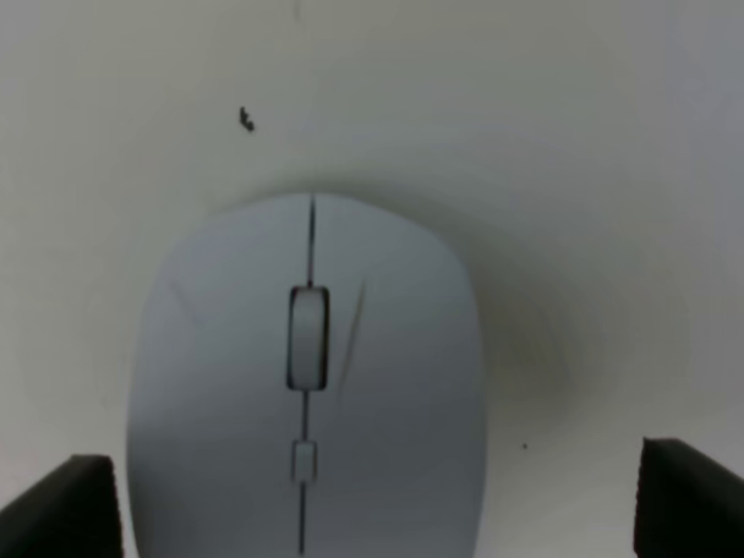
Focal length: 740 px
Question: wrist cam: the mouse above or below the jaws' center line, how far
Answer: up 0.9 centimetres

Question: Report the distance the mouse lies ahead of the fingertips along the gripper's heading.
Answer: 0.6 centimetres

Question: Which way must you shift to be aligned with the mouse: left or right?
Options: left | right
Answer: left

